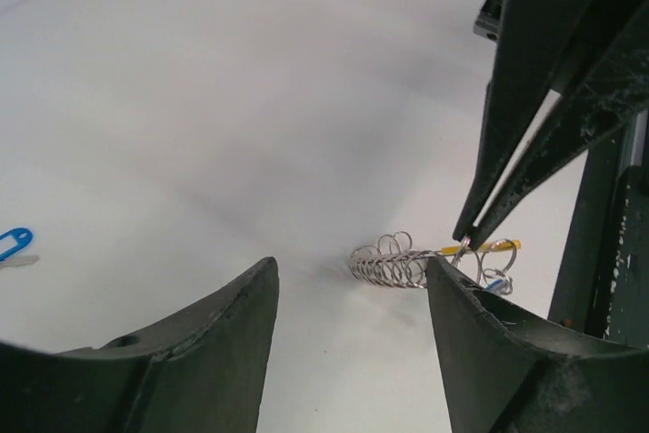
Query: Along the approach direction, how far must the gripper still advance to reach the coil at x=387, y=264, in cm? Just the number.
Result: 8.2
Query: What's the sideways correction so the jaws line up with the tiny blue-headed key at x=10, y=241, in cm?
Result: 27.3 to the left
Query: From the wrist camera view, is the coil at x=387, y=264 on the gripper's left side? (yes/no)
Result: No.
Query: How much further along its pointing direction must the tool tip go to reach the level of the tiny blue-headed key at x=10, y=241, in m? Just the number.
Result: 0.103
